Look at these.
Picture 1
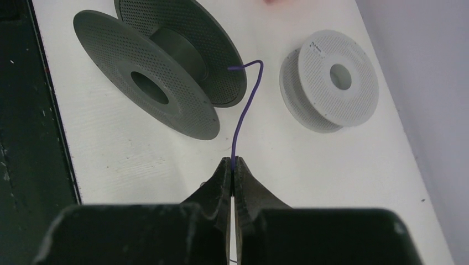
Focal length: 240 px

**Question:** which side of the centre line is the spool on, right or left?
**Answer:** right

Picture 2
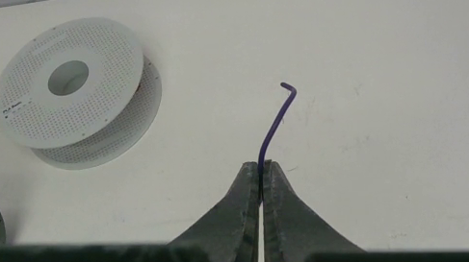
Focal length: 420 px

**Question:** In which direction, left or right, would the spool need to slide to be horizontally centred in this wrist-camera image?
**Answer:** right

